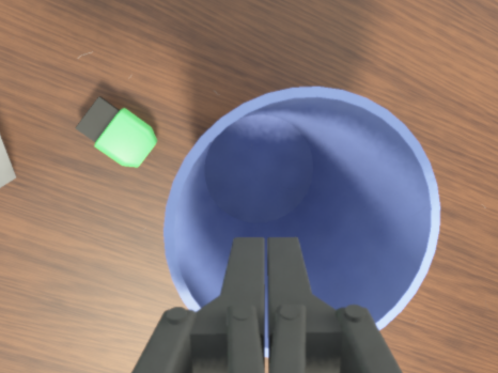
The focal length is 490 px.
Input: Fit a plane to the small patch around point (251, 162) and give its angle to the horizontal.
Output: About 0 degrees
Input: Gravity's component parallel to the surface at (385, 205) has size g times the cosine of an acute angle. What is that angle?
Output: About 8 degrees
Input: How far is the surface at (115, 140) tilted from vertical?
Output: About 90 degrees
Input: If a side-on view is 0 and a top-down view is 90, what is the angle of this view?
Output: About 75 degrees
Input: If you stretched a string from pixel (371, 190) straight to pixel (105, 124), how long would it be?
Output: About 122 millimetres
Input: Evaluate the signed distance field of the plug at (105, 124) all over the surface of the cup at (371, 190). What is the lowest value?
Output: About 20 millimetres
